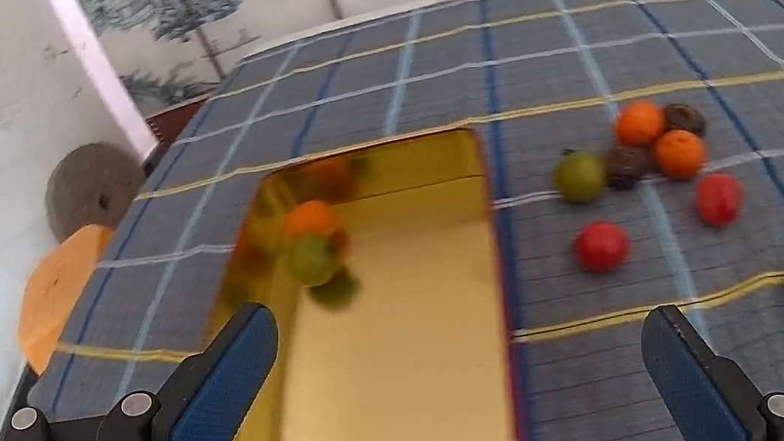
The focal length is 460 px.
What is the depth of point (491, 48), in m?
0.522
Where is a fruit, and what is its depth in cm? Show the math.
Location: (602, 244)
Endpoints: (592, 222), (611, 269)
Apparent span = √((611 − 592)² + (269 − 222)²) = 51 px
True span ≈ 3.0 cm
Distance = focal length × true span ÷ apparent span = 460 × 3.0 ÷ 51 = 27.1 cm
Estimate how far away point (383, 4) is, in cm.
117.0
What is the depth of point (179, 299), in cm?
32.6
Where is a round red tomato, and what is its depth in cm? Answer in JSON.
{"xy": [718, 194], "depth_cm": 25.5}
